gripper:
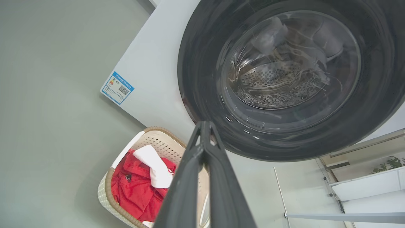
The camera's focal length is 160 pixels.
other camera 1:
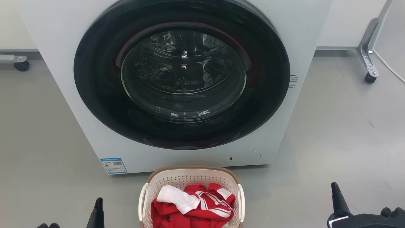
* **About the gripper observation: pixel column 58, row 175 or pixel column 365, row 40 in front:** pixel column 365, row 40
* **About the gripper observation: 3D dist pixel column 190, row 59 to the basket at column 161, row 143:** 0.267 m
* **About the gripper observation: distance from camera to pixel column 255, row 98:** 0.436 m
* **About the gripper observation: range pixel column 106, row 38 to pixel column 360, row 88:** 0.852 m
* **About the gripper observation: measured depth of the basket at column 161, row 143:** 0.477 m
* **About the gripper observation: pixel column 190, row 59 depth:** 0.344 m
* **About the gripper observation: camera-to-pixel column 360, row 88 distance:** 0.313 m
